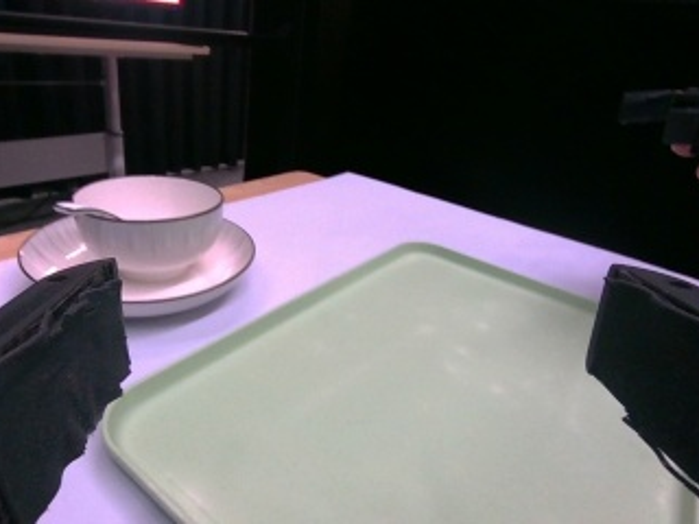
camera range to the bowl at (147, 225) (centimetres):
32.0
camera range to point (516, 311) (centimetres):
42.8
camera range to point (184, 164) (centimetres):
258.1
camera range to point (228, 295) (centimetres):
38.4
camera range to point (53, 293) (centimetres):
7.2
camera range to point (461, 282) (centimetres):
46.5
